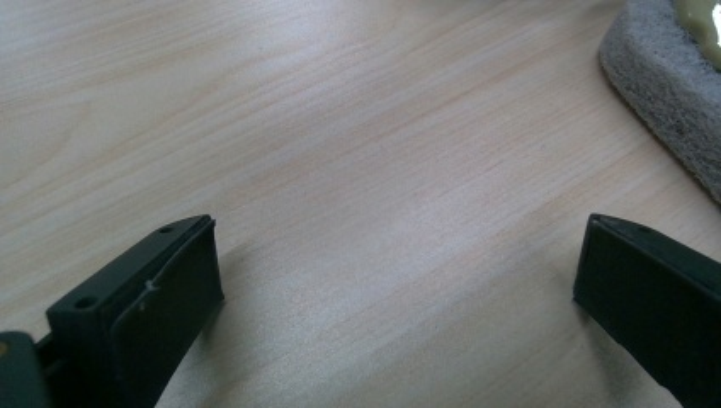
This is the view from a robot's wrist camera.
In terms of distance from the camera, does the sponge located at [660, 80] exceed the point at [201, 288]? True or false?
true

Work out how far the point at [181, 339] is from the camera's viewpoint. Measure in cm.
6.9

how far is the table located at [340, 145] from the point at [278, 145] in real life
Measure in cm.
2.0

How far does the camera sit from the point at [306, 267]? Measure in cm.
9.9

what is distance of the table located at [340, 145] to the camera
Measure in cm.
11.7

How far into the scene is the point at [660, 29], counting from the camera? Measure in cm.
11.2

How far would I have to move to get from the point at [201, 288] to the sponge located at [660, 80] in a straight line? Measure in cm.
13.8

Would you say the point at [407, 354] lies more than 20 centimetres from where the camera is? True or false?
false

